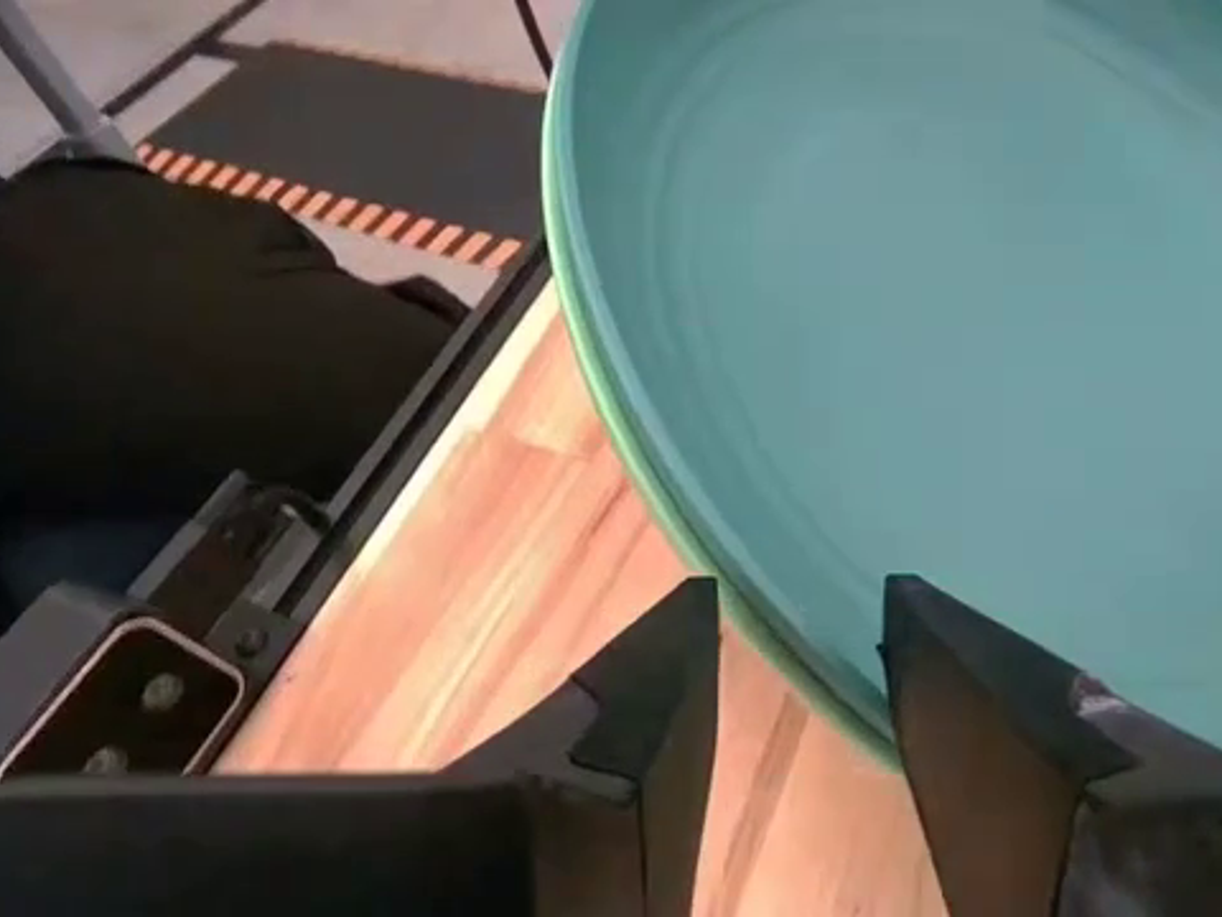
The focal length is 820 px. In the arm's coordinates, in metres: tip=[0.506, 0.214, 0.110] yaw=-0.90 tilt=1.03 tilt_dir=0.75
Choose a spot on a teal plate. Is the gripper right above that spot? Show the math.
Teal plate: at (1047, 332)
Where the gripper would land: (799, 599)
Error right in the picture: about 0.056 m
Error up in the picture: about 0.079 m
Picture right, in the arm's axes = (cos(yaw), sin(yaw)) = (cos(-0.90), sin(-0.90)) = (0.622, -0.783)
Picture up, in the arm's axes = (-sin(yaw), cos(yaw)) = (0.783, 0.622)
Move = error right * picture right + error up * picture up = 0.056 * (0.622, -0.783) + 0.079 * (0.783, 0.622) = (0.097, 0.005) m
Target = tip + move = (0.506, 0.214) + (0.097, 0.005) = (0.603, 0.219) m
Distance to move = sqrt(0.097^2 + 0.005^2) = 0.097 m
Lined up (within 0.02 m)? 0.097 >= 0.02, so no
